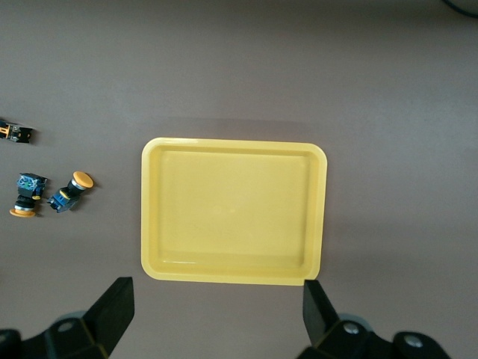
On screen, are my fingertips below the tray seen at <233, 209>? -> Yep
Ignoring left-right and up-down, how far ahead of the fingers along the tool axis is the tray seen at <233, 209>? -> Around 388mm
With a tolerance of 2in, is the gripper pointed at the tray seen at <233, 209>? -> Yep
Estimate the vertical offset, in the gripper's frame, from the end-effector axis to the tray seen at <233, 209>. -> 40mm down
